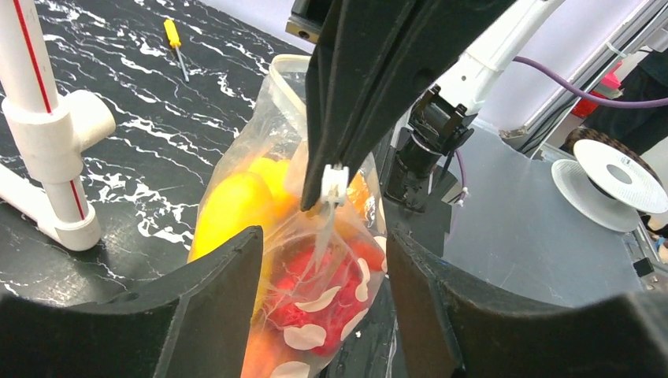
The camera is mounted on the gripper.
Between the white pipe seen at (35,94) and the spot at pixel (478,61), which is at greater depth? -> The spot at pixel (478,61)
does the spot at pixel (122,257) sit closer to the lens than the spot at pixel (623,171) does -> Yes
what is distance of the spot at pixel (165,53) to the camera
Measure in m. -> Approximately 0.58 m
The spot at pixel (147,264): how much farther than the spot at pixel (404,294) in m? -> Approximately 0.24 m
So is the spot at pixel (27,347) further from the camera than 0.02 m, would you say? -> Yes
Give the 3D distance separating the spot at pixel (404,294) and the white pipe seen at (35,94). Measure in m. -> Approximately 0.24 m
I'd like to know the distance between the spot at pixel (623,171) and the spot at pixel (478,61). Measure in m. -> Approximately 0.53 m
